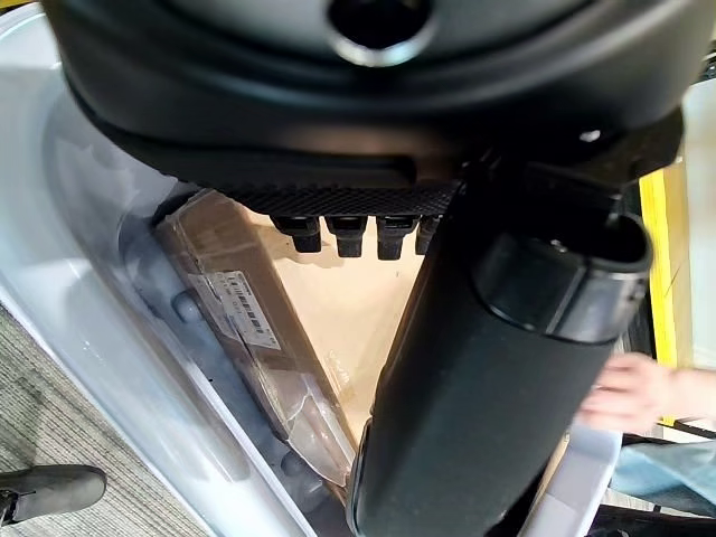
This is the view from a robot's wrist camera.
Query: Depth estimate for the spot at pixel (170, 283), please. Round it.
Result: Around 14 inches.
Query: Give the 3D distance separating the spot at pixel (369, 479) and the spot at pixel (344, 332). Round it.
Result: Around 7 inches.
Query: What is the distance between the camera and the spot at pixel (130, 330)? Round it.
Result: Around 5 inches.
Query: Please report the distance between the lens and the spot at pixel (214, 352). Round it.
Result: Around 15 inches.
